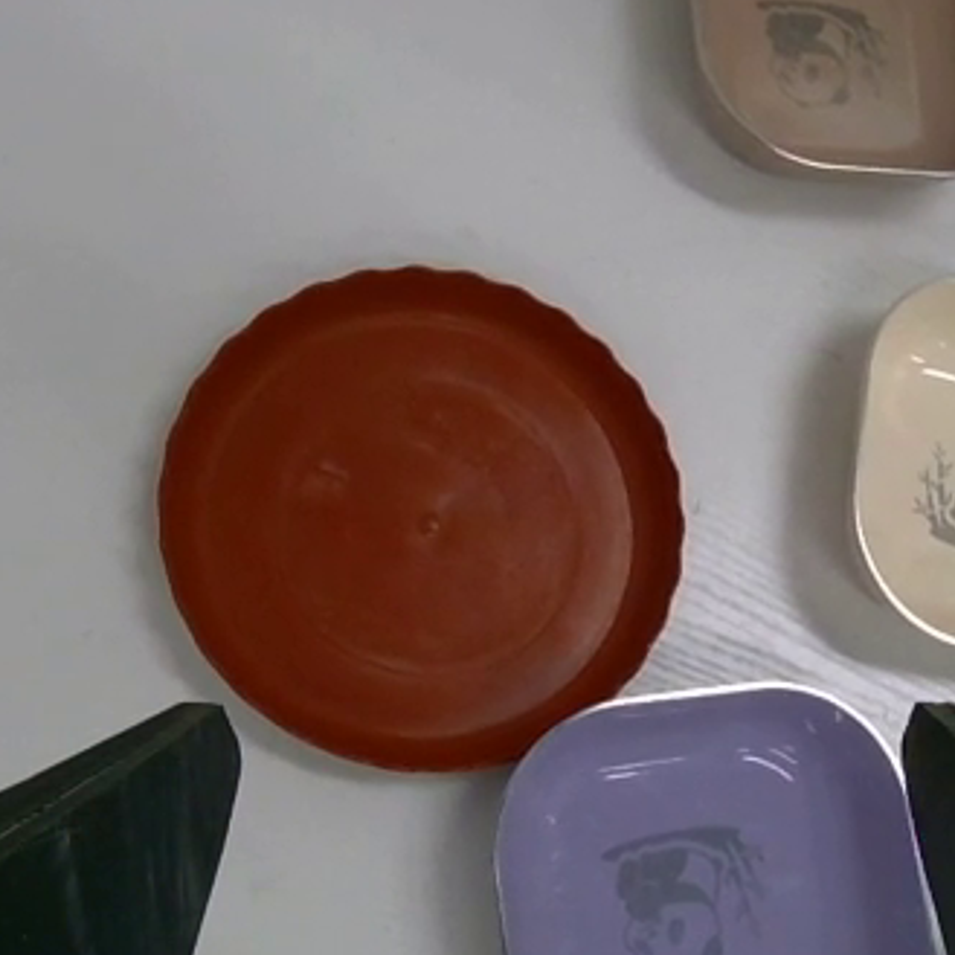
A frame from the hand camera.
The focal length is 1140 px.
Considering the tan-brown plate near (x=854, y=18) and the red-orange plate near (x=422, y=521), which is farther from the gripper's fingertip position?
the tan-brown plate
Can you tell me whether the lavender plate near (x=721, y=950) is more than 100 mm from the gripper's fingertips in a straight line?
yep
